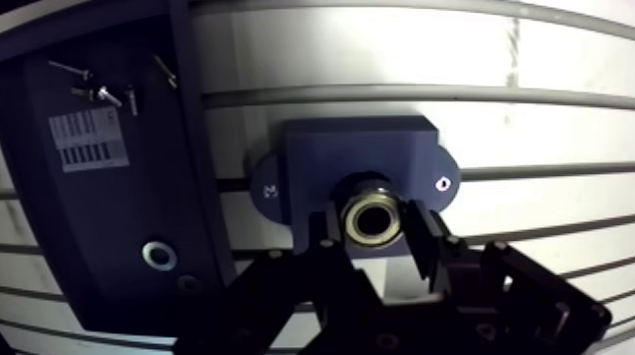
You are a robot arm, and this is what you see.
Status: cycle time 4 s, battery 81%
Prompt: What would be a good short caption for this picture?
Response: Gripper at work over a blue block

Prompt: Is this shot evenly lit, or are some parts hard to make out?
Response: The lighting is uneven, with bright pale slats in places and dark areas around the gripper and bin.

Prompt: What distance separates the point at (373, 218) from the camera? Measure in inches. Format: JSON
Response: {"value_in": 7.1}

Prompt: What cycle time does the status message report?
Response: The reported cycle time is 4 s.

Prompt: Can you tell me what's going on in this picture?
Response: A dark gripper is positioned at a round metal ring on a blue block, beside a blue bin holding screws and a washer-like ring, all on a pale slatted surface.

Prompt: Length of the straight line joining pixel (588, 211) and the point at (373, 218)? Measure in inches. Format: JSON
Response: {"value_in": 7.4}

